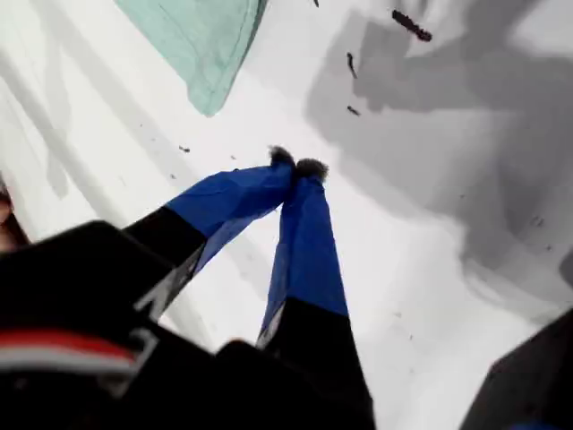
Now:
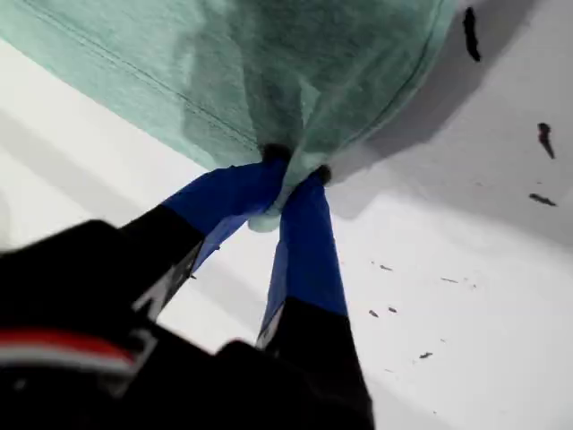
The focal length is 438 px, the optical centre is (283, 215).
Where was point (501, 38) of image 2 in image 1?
out of view
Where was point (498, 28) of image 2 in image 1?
out of view
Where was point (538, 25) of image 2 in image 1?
out of view
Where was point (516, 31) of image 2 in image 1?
out of view
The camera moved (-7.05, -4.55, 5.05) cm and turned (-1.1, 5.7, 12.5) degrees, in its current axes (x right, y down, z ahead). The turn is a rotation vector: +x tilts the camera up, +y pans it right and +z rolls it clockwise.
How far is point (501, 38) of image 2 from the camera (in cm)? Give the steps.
Same point in image 1: out of view, so can't triangulate
Estimated depth: about 10.8 cm
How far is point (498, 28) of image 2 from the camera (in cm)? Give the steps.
Same point in image 1: out of view, so can't triangulate
Estimated depth: about 10.7 cm
